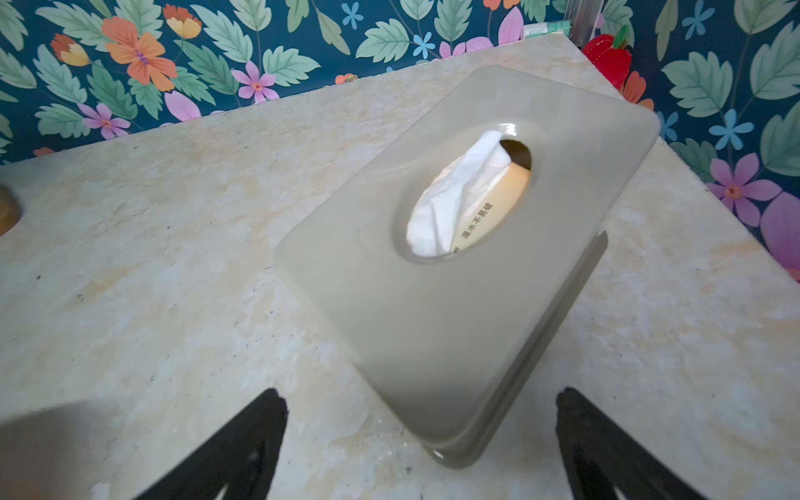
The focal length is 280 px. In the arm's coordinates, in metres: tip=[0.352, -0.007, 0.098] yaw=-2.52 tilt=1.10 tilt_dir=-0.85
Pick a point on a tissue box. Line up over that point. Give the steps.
Tissue box: pixel (454, 302)
Where the gripper would land: (406, 406)
Error right in the image ≈ 0.019 m
Error up in the image ≈ 0.034 m
Image right, in the arm's axes = (cos(yaw), sin(yaw)) = (cos(-2.52), sin(-2.52)) = (-0.813, -0.582)
Image up, in the arm's axes = (-sin(yaw), cos(yaw)) = (0.582, -0.813)
Move = error right × image right + error up × image up = 0.019 × (-0.813, -0.582) + 0.034 × (0.582, -0.813) = (0.004, -0.039) m
Target = tip + move = (0.352, -0.007) + (0.004, -0.039) = (0.356, -0.046) m
Distance to move = √(0.004² + (-0.039)²) = 0.039 m
Lined up before moving (within 0.02 m)? 0.039 ≥ 0.02, so no
